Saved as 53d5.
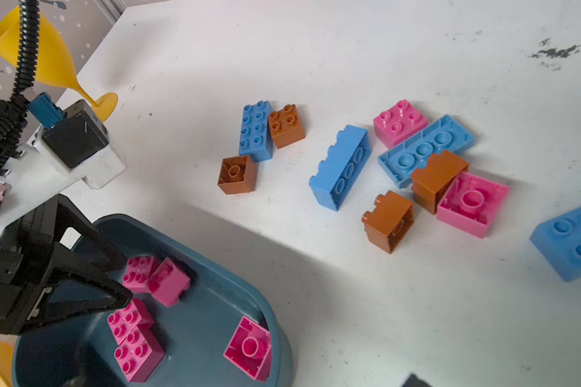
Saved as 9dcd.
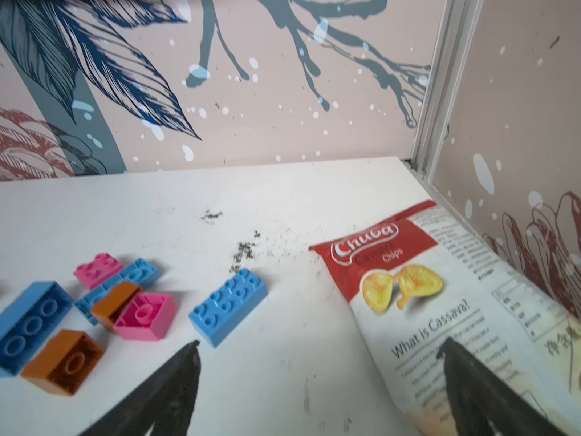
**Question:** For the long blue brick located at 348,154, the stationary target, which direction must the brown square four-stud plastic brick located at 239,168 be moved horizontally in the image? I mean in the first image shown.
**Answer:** right

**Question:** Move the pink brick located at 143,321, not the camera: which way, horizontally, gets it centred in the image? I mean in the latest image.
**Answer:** right

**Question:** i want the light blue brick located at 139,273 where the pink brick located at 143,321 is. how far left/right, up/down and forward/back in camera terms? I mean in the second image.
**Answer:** right: 4.3 cm, then down: 2.7 cm, then back: 5.1 cm

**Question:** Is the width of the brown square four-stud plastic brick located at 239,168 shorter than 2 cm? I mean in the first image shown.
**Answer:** no

